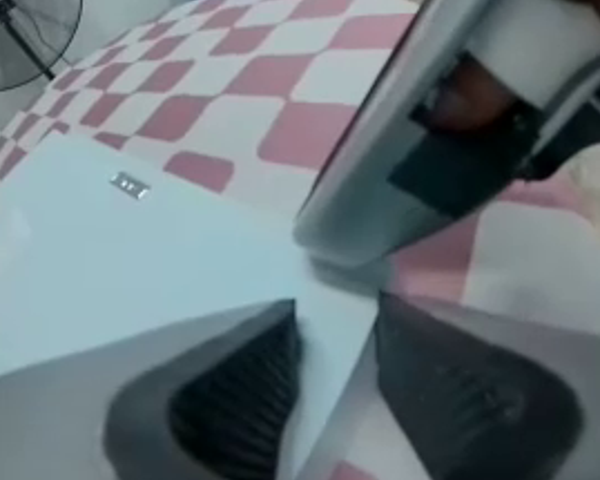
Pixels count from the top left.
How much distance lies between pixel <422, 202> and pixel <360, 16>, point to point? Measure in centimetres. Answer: About 29.2 cm
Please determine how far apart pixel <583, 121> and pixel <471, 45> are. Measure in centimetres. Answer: About 8.1 cm
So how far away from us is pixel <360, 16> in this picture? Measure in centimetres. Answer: About 28.8 cm
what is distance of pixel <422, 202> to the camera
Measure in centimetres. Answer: About 9.2 cm
